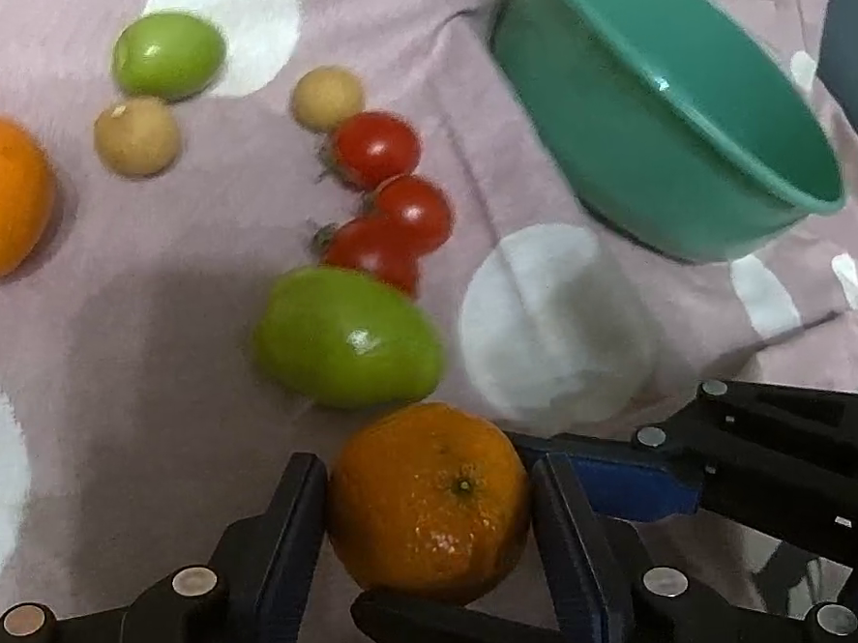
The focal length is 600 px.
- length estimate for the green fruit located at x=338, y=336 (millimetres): 49
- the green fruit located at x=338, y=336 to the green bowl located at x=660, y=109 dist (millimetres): 141
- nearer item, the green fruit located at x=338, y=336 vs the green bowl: green fruit
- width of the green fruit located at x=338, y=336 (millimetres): 34
